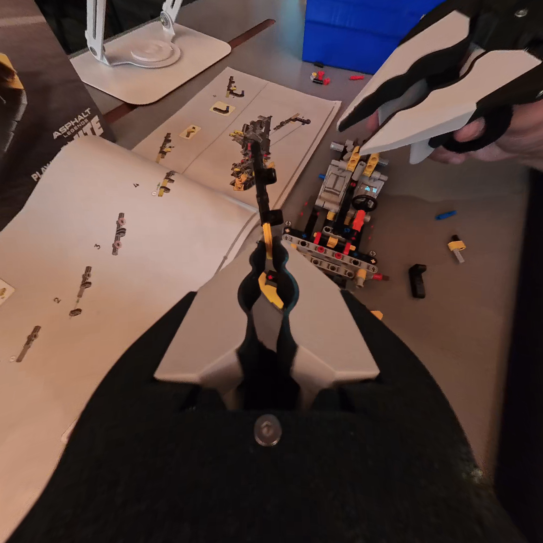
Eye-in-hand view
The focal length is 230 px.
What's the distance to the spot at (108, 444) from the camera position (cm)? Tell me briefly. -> Maybe 5.1 cm.
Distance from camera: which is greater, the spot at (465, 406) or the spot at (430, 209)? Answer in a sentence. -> I think the spot at (430, 209).
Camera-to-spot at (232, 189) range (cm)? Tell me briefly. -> Somewhere near 25.1 cm.
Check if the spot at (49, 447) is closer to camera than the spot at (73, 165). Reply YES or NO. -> YES
